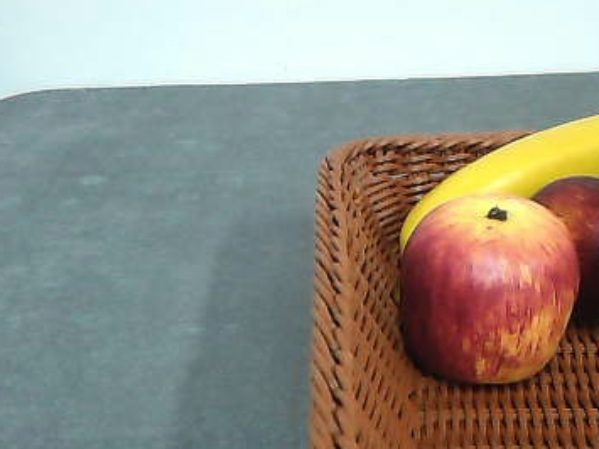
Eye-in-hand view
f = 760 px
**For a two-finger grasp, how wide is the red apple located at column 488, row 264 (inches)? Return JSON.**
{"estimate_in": 2.6}

